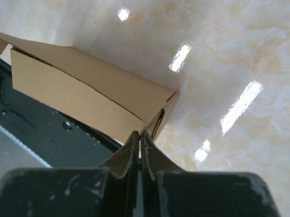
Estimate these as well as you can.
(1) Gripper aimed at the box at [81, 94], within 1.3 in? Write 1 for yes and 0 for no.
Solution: 0
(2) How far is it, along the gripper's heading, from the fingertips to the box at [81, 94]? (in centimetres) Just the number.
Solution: 4.1
